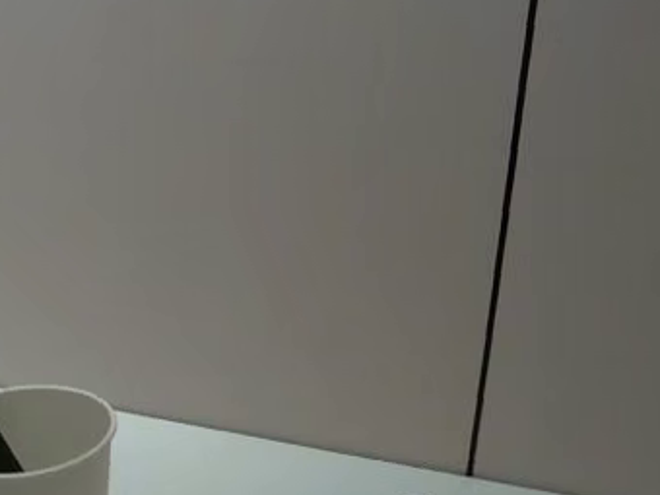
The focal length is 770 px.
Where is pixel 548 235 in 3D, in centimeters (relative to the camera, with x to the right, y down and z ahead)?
(12.6, -0.6, 47.3)

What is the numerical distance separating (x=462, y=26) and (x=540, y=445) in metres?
0.27

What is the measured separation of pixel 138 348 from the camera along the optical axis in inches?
22.27

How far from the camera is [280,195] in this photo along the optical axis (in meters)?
0.51

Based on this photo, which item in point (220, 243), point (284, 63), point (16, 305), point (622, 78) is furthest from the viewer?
point (16, 305)

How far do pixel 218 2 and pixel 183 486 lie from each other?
312 millimetres

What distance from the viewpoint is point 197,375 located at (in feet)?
1.84

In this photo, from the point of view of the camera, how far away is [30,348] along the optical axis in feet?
1.94

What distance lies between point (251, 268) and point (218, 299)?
1.42 inches

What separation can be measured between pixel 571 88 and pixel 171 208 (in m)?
0.26

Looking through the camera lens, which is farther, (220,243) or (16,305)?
(16,305)

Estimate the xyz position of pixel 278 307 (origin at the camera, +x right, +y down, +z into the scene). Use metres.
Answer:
(-0.036, 0.042, 0.529)

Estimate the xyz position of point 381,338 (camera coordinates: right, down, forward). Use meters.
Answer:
(0.033, 0.061, 0.517)

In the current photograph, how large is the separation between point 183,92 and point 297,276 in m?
0.14

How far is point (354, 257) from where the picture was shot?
1.661 feet

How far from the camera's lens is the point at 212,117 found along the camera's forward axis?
503 mm

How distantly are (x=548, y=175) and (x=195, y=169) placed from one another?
22.1 cm

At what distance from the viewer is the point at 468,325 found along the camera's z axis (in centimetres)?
50.0

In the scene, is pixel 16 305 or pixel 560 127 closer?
pixel 560 127

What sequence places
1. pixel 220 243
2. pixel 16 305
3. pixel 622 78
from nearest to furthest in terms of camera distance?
pixel 622 78
pixel 220 243
pixel 16 305

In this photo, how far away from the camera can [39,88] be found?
52.5 cm

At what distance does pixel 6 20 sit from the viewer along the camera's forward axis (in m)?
0.52

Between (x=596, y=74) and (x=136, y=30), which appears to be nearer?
(x=596, y=74)
